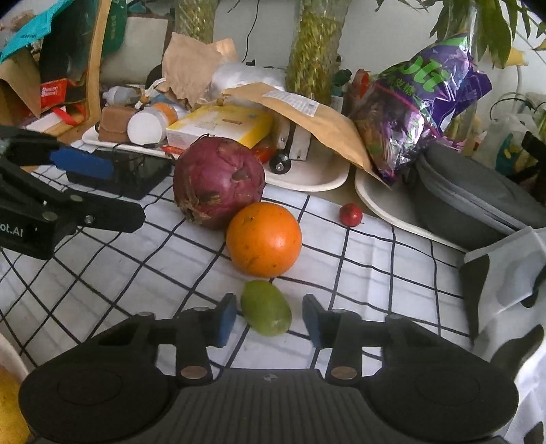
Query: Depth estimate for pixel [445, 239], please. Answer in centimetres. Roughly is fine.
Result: About 21 centimetres from the camera.
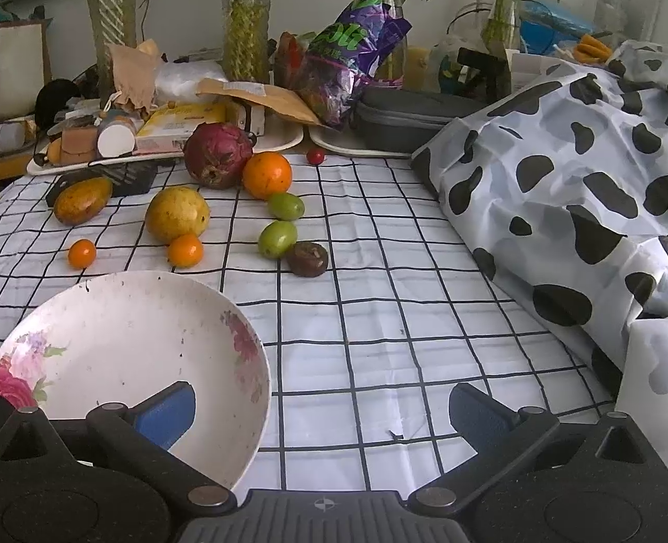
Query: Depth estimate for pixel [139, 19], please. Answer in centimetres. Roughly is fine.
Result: About 85 centimetres from the camera.
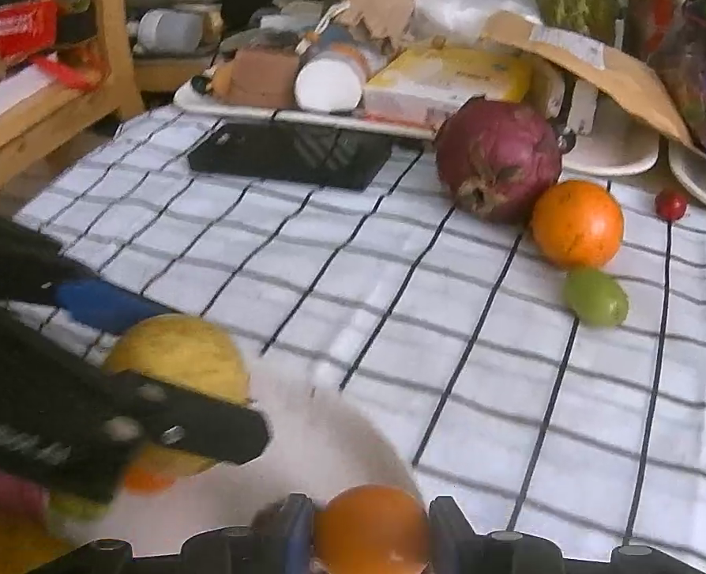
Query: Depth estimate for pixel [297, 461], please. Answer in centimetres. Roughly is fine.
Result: About 23 centimetres from the camera.
